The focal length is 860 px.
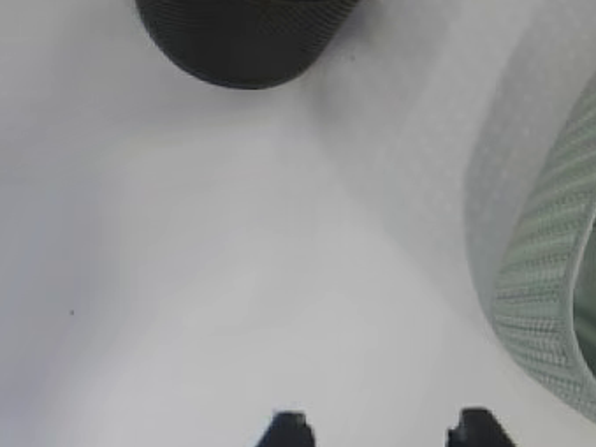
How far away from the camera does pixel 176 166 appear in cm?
33.4

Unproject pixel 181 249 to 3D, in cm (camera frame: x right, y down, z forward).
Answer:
(-4.3, 1.0, 33.1)

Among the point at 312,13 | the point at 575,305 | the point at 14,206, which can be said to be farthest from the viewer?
the point at 575,305

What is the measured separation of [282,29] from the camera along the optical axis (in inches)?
10.67

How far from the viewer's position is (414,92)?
35.7 centimetres

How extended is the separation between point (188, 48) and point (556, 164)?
14.1 cm

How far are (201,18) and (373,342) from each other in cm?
14.0

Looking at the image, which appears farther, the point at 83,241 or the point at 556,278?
the point at 83,241

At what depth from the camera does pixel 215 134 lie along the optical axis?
33.8 cm

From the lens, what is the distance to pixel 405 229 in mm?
348

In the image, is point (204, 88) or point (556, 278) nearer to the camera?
point (556, 278)

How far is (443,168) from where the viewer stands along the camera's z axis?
13.97 inches

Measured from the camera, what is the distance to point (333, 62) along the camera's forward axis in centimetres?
35.1

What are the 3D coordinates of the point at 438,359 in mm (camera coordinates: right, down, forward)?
(57, 55, 344)

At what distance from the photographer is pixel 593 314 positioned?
35.5cm

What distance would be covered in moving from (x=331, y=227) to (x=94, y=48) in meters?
0.11

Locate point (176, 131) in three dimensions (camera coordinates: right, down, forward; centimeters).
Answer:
(-4.6, -3.5, 33.6)

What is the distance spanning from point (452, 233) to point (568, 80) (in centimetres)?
8.9

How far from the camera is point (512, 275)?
315mm

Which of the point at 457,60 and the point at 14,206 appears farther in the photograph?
the point at 457,60

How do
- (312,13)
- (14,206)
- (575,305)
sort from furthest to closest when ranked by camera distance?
(575,305) > (14,206) > (312,13)

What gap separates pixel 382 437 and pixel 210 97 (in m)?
0.15

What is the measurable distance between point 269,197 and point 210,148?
0.096 ft
